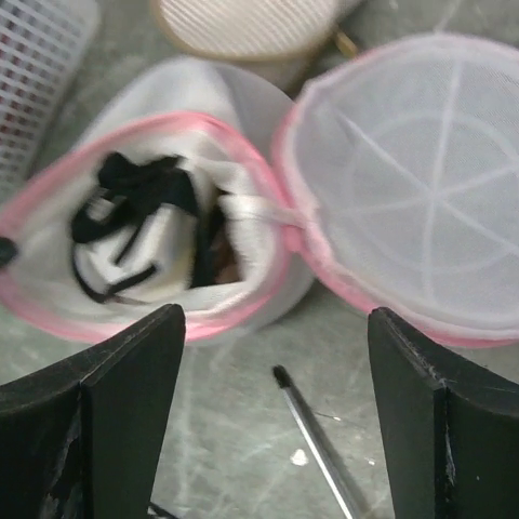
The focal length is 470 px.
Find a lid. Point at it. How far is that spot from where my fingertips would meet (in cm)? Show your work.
Where the fingertips would meet: pixel (275, 316), depth: about 14.9 cm
Lid: pixel (449, 170), depth: about 23.8 cm
Ahead = object depth - fingertip depth = 23.8 - 14.9 = 8.9 cm
Right of the fingertips: about 8.5 cm
Down from the fingertips: about -6.3 cm
Distance = sqrt(ahead^2 + right^2 + down^2) = sqrt(8.9^2 + 8.5^2 + (-6.3)^2) = 13.8 cm
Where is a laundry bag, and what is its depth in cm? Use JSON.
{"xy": [421, 189], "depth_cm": 23.9}
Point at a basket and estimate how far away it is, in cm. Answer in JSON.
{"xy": [20, 40], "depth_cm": 33.4}
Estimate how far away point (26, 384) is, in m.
0.083
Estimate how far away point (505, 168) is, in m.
0.231
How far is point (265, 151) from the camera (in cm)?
22.8
